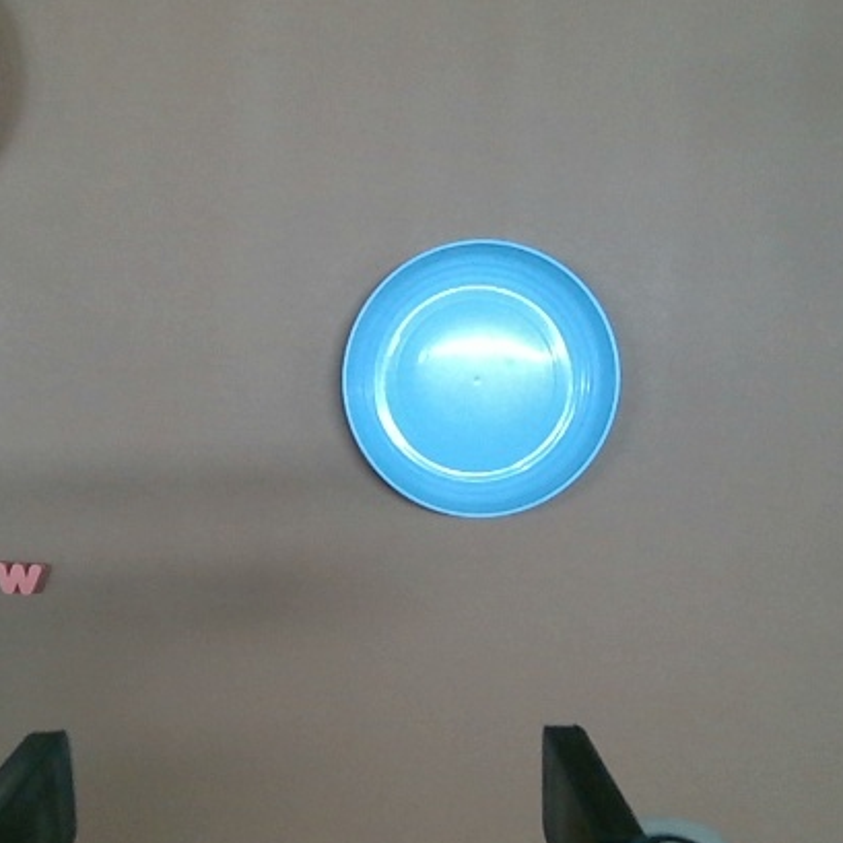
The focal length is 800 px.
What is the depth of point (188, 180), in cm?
58.5
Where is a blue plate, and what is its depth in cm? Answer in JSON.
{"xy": [479, 384], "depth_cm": 58.5}
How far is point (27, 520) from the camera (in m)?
0.604
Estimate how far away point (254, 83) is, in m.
0.580
